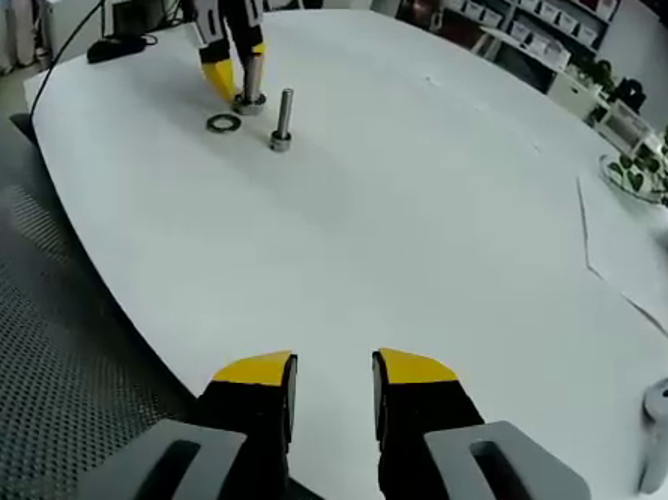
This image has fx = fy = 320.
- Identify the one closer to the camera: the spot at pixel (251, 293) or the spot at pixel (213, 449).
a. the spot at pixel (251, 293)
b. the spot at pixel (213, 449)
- b
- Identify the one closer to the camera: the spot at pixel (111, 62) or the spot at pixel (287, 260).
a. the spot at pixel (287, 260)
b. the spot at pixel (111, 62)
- a
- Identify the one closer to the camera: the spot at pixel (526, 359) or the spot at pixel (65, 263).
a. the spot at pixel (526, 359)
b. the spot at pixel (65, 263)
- b
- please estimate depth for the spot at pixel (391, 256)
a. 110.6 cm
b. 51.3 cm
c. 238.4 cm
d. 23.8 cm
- d
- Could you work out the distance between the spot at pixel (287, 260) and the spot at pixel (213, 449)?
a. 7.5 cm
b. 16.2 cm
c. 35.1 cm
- b
